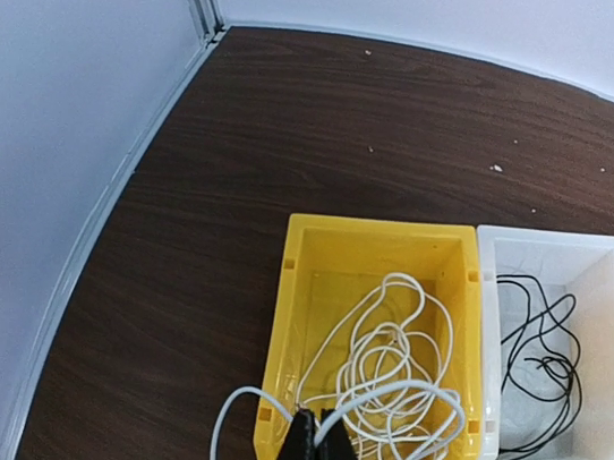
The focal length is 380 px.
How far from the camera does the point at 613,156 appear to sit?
33.8 cm

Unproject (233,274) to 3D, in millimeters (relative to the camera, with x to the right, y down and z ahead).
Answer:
(-61, 37, 312)

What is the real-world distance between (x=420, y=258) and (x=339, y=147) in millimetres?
153

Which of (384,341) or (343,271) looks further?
(343,271)

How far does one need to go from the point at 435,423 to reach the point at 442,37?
1.477 ft

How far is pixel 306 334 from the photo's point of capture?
0.909ft

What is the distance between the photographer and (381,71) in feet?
1.358

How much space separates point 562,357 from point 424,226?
0.166 meters

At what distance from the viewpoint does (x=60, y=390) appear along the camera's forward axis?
27.2cm

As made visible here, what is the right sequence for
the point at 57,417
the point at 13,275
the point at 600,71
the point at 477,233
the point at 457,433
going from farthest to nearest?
the point at 600,71 → the point at 13,275 → the point at 57,417 → the point at 477,233 → the point at 457,433

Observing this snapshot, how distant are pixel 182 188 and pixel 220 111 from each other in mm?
104

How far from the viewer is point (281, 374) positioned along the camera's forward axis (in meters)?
0.204

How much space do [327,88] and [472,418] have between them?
1.159 ft

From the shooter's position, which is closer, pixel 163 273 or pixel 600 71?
pixel 163 273

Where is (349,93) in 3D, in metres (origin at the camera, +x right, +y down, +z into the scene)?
(0.046, -0.150, 0.401)

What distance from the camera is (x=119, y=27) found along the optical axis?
36.0 cm

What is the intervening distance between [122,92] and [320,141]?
0.804 feet

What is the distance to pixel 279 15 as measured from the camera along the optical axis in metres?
0.487

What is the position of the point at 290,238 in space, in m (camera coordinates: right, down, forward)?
(-0.010, 0.005, 0.237)

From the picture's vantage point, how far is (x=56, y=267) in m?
0.330

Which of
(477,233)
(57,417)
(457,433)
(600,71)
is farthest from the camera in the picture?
(600,71)

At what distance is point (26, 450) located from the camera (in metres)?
0.244

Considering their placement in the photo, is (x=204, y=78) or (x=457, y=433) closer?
(x=457, y=433)
